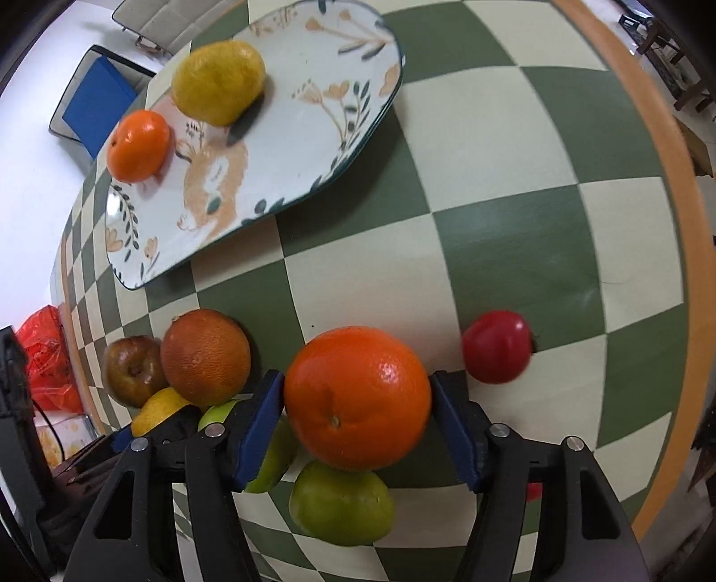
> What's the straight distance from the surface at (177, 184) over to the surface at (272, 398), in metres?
0.168 m
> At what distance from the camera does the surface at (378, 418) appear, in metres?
0.086 m
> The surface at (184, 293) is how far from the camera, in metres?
0.174 m
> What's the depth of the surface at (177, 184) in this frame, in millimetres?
157 mm
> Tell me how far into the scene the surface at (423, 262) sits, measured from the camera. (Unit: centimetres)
12.2 cm
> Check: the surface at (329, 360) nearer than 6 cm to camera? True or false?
False
